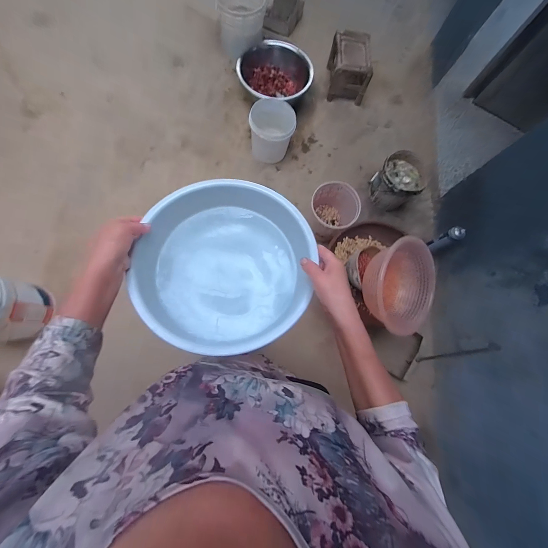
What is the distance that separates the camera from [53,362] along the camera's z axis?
0.31 m

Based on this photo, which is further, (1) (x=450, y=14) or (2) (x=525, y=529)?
(1) (x=450, y=14)

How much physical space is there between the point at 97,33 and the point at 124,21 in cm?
20.5

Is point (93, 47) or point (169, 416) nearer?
point (169, 416)

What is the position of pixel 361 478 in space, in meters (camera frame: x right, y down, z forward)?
(0.075, 0.175, 0.217)

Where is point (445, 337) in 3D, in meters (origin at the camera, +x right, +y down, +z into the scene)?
(0.858, 0.317, 1.266)

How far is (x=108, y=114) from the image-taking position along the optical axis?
1.76 m

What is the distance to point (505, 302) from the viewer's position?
3.321 ft

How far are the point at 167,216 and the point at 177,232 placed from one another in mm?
41

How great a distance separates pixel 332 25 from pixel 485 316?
7.422 ft

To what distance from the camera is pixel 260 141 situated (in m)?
1.51

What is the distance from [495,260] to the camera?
1.12 meters

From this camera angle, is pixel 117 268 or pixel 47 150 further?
pixel 47 150

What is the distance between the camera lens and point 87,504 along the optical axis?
0.532 ft

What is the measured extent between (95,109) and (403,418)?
93.26 inches

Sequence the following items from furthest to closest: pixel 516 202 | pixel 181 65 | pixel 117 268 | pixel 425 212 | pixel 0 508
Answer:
pixel 181 65 → pixel 425 212 → pixel 516 202 → pixel 117 268 → pixel 0 508

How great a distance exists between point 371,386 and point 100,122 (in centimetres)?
227.2

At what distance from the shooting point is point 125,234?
39.6 cm

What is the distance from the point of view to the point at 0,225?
1.44 m

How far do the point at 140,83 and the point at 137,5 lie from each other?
20.35 inches

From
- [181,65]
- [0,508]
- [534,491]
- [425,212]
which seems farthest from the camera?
[181,65]

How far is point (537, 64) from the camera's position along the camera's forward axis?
1377 mm

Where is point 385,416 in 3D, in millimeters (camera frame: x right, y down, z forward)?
(151, 193, 343)
